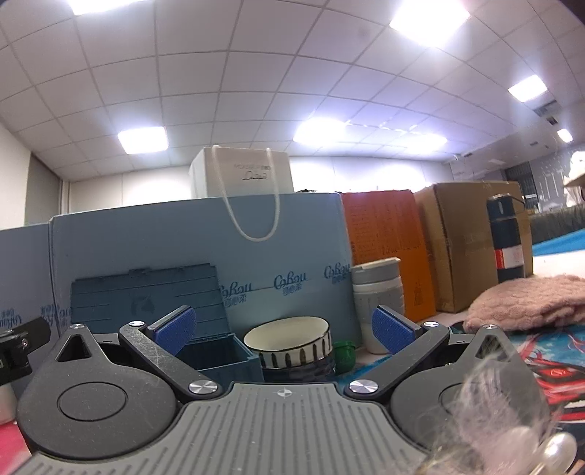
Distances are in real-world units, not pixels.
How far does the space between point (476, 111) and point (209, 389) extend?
4.656 metres

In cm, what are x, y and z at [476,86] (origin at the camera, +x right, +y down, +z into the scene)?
(247.5, -199.0, 238.6)

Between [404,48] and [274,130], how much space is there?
2008 millimetres

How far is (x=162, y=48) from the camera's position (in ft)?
5.161

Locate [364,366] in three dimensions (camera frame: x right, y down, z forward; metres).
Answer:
(0.117, 0.176, 0.349)

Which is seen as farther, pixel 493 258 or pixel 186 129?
pixel 186 129

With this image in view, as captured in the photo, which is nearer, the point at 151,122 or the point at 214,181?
the point at 214,181

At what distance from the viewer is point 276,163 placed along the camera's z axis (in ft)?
1.487

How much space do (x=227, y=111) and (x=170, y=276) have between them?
2911 mm

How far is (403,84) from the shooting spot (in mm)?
2523

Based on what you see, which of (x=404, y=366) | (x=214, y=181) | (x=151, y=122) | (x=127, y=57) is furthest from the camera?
(x=151, y=122)

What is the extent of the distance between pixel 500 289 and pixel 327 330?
0.317 metres

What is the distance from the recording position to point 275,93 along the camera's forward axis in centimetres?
257.0

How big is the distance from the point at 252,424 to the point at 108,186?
175.42 inches

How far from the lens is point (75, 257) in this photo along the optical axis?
284 millimetres

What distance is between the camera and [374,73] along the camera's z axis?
232.6 cm

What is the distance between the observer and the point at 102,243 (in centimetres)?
30.3

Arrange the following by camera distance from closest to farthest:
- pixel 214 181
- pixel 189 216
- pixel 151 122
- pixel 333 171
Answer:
pixel 189 216 < pixel 214 181 < pixel 151 122 < pixel 333 171

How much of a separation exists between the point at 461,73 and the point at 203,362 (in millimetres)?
3531

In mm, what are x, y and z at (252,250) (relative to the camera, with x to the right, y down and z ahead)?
(-41, 11, 383)

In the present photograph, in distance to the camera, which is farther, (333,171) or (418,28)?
(333,171)

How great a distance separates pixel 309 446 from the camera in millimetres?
39

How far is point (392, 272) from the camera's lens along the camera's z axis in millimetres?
383
